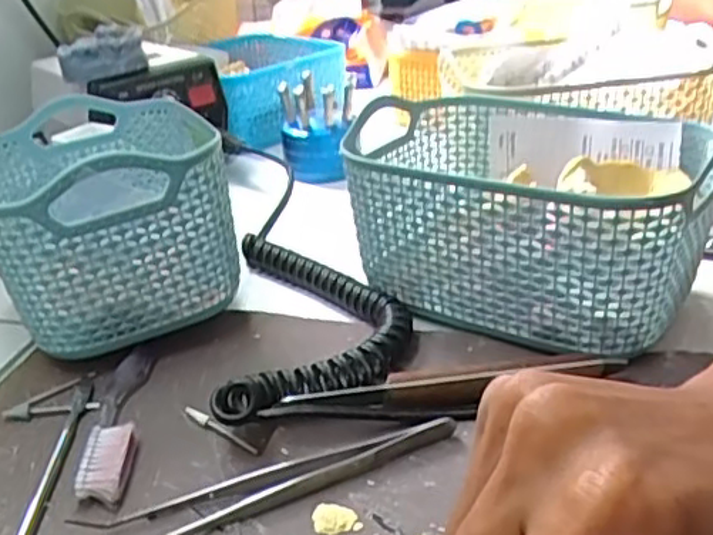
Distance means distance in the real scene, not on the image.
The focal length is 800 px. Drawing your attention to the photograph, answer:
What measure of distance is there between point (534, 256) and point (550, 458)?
0.579 feet

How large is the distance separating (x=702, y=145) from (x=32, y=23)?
0.529 meters

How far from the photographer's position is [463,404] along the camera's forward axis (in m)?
0.328

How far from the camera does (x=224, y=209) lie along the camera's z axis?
1.210ft

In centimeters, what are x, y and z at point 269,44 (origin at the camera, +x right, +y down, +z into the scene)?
(-8.1, -20.8, 74.0)

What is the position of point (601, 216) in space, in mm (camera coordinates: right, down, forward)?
(95, -20, 313)

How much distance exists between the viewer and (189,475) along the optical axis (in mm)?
307

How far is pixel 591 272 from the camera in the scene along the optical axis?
0.327m

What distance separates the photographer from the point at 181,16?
2.555 ft

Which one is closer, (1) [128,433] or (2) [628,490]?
(2) [628,490]

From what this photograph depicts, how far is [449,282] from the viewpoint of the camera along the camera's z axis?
0.372 metres

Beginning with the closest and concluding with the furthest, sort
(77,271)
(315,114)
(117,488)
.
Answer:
(117,488), (77,271), (315,114)

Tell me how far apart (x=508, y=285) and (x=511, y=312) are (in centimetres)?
1.4

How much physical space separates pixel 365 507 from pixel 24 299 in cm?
17.7

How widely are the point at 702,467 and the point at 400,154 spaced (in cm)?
29.2

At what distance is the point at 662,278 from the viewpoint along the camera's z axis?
33.2 centimetres

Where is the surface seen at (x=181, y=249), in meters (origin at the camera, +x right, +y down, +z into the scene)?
(-0.079, -0.008, 0.357)

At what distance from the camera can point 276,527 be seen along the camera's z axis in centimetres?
28.1

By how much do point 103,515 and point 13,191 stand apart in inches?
9.37

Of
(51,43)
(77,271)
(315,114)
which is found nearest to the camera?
(77,271)

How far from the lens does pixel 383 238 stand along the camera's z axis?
383 mm

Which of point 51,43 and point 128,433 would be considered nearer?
point 128,433

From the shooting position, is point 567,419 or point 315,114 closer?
point 567,419
